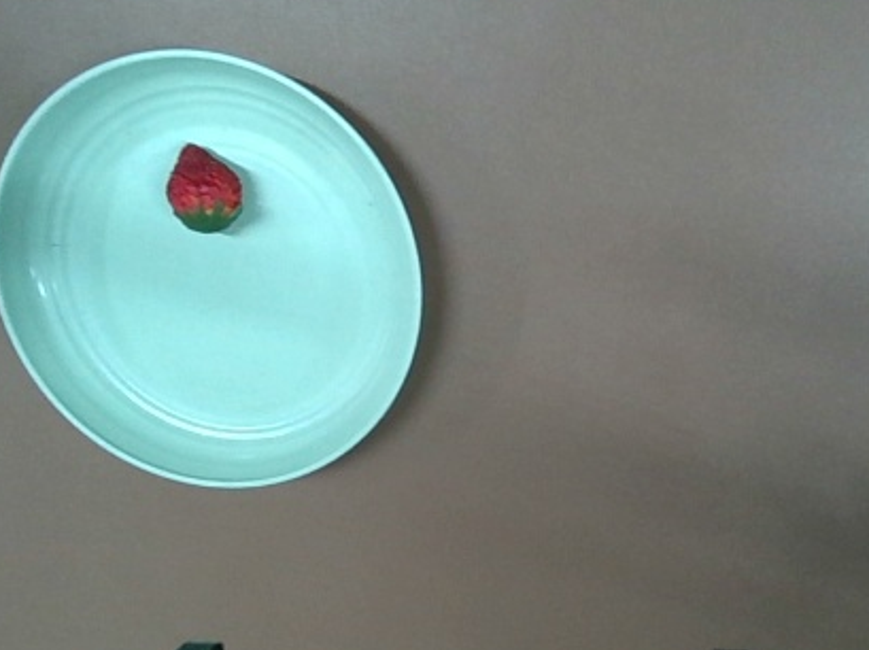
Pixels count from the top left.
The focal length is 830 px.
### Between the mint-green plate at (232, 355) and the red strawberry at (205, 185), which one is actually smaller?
the red strawberry

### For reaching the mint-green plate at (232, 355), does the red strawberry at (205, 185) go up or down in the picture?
down

